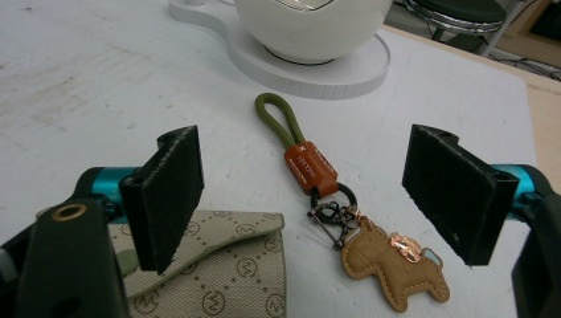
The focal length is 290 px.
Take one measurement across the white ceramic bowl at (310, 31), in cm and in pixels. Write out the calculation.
Physical span ≈ 10.1 cm
Edges: (250, 31), (375, 31)
Span in pixels = 375 - 250 = 125 px
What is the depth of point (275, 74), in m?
0.24
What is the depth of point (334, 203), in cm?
16.8
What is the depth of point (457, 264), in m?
0.16
